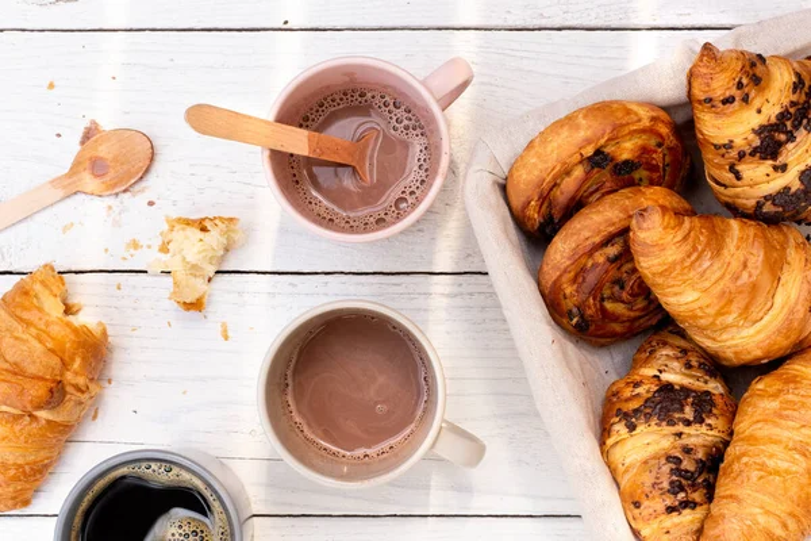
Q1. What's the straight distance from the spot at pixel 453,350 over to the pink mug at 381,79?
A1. 14.9 cm

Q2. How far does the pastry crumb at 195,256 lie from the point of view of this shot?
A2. 65.9 cm

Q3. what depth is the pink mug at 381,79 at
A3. 62.3 cm

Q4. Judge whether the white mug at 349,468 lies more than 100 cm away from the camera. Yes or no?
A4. no

